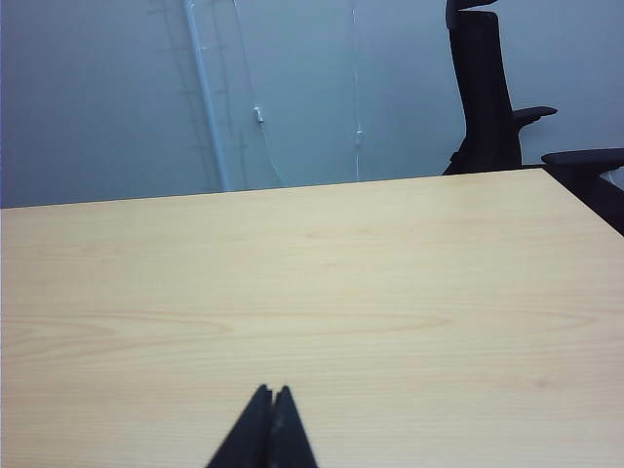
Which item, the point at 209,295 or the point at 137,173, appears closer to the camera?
the point at 209,295

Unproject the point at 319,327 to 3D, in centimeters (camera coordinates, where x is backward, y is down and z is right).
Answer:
(-39.9, 8.5, 0.2)

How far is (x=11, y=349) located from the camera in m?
0.418

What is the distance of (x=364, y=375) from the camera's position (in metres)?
0.338

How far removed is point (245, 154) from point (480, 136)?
1096 millimetres

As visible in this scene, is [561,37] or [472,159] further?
[561,37]

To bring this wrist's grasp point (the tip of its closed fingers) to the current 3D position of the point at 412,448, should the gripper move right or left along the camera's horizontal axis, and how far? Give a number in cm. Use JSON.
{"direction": "right", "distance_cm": 6.8}

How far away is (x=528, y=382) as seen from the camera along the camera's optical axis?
0.315 metres

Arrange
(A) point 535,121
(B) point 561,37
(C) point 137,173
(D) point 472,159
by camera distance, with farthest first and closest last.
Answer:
(C) point 137,173 → (A) point 535,121 → (B) point 561,37 → (D) point 472,159

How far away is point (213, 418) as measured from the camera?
0.316 metres

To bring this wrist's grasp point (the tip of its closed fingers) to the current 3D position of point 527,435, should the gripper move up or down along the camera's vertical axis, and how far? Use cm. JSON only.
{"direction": "down", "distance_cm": 8.9}

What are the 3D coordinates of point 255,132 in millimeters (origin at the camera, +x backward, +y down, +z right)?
(-2001, -454, -278)

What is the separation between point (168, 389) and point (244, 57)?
1.742 m

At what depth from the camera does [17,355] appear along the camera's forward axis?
40.9cm

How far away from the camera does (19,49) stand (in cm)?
188.5

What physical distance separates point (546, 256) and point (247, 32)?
166.7cm

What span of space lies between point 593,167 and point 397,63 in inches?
34.58

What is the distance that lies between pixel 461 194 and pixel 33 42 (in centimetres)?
200.9

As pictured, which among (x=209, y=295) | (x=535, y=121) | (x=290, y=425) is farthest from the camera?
(x=535, y=121)

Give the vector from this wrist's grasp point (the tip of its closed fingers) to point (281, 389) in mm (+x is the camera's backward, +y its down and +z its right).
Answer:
(-239, 81, -18)

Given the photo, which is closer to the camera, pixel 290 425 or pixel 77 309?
pixel 290 425

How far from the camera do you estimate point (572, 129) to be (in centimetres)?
183.0

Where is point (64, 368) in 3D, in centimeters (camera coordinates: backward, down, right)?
(-38.5, 11.7, -21.9)

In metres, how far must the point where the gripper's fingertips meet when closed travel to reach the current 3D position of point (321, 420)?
0.229

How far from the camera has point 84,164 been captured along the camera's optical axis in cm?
211.9

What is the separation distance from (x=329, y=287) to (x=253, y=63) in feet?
5.334

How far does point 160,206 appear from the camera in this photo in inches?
29.28
